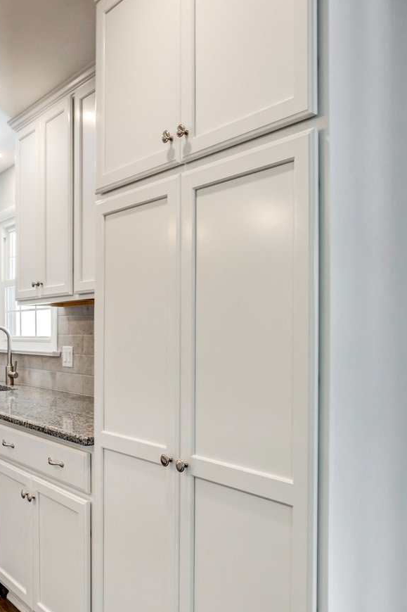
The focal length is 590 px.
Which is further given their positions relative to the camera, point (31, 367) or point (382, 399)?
point (31, 367)

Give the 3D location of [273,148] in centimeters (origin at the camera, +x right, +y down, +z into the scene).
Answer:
(16, -36, 136)

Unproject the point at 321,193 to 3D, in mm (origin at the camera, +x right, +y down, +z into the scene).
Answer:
(250, -240, 1285)

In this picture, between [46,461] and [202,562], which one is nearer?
[202,562]

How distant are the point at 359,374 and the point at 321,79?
0.64 meters

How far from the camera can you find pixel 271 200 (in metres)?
1.38

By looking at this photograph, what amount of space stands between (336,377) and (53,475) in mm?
1383

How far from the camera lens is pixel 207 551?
1540 millimetres

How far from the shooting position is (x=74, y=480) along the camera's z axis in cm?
210

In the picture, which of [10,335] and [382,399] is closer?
[382,399]

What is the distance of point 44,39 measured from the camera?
2.43 metres

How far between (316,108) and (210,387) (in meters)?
0.71

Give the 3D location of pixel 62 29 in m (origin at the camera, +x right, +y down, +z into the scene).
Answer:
(-0.57, -1.12, 2.36)

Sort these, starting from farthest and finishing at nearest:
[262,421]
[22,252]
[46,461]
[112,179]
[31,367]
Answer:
[31,367], [22,252], [46,461], [112,179], [262,421]

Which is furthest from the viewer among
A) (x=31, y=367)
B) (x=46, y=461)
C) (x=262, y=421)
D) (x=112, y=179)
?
(x=31, y=367)

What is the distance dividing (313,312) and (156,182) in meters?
0.70

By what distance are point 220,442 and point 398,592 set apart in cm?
55

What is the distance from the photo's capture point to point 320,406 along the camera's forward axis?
1.28 metres

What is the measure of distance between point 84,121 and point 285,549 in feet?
6.84

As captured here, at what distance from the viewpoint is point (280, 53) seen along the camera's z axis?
1347 mm

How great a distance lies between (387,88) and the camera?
56.4 inches

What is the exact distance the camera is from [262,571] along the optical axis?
139cm

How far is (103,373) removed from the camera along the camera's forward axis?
6.42 feet
